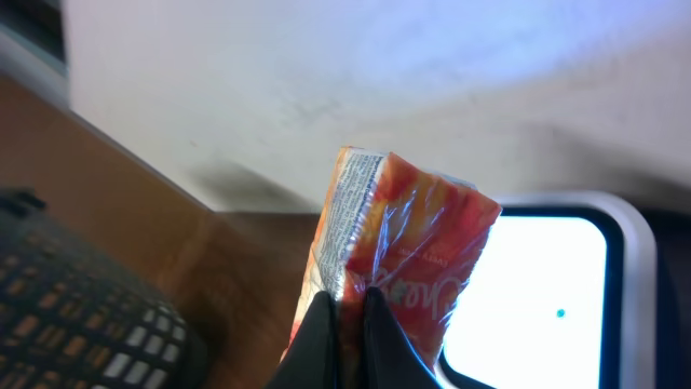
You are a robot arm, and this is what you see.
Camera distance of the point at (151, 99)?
44.4cm

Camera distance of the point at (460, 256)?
10.3cm

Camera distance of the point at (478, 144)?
22.2cm

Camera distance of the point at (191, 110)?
41.0cm

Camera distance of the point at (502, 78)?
17.6cm

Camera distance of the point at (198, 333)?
50.1cm

